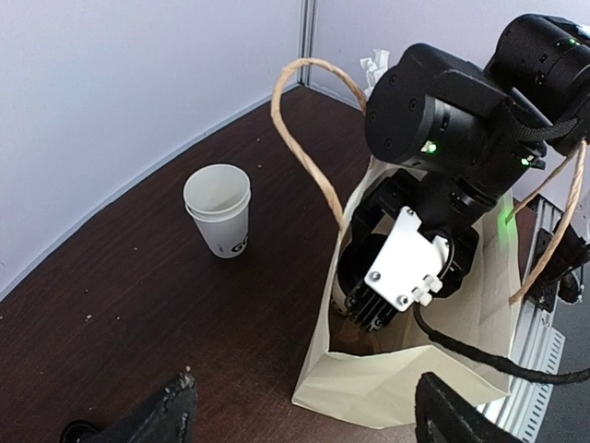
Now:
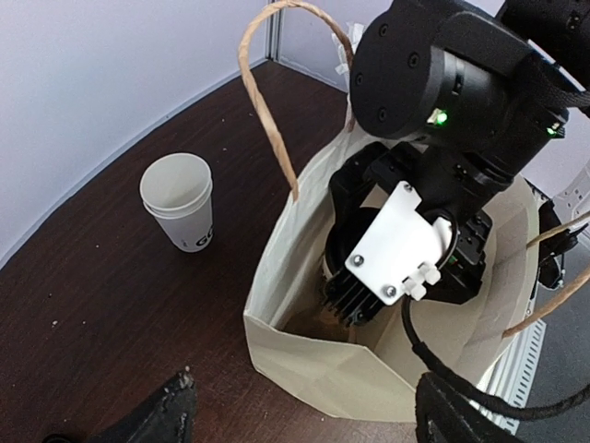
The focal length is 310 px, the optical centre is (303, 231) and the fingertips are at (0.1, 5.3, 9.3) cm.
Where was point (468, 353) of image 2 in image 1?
[485, 330]
